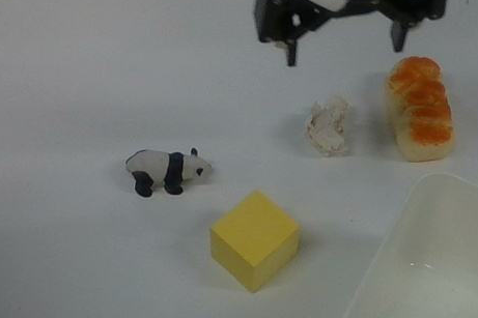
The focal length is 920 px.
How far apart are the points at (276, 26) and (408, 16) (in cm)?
10.7
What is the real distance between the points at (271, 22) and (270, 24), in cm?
0.4
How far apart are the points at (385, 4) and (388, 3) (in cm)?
0.2
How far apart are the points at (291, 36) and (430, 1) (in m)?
0.112
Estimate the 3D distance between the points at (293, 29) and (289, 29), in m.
0.004
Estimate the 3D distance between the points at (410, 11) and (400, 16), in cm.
1.3
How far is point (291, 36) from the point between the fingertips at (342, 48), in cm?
6.7
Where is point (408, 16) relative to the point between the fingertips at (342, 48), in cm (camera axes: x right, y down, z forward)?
4.8, -1.2, -5.3
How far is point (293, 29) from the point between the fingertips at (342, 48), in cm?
7.3
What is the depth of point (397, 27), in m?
0.771
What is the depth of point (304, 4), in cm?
72.8
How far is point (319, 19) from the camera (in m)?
0.716
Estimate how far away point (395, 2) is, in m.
0.720
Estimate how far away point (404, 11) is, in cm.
72.9
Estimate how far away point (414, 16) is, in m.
0.743
